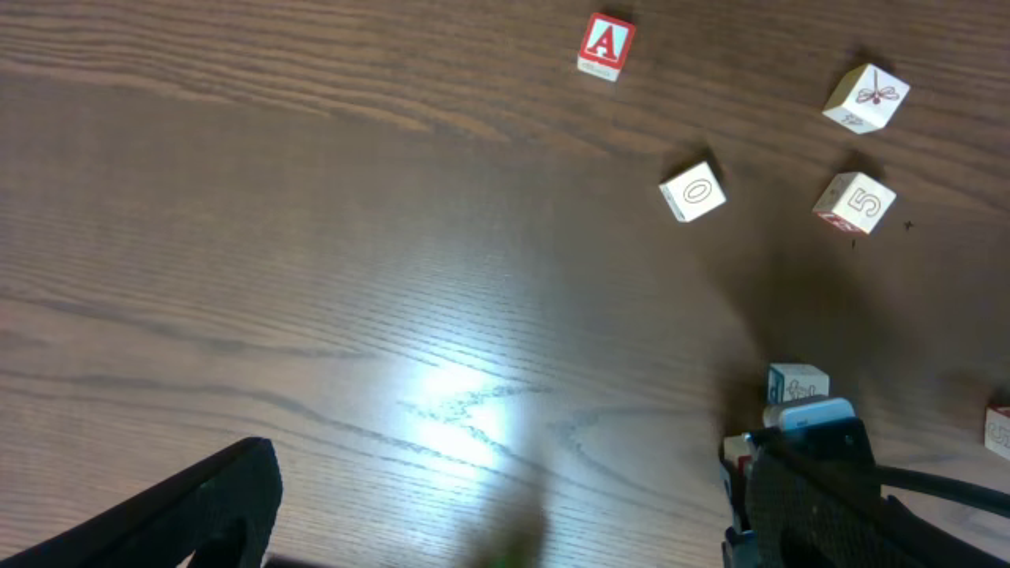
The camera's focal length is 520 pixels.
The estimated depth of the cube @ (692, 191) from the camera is 34.3 centimetres.
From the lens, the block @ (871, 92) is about 32.3 centimetres away.
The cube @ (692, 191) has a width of 3.4 centimetres.
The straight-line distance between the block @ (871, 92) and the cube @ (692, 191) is 12.6 centimetres.
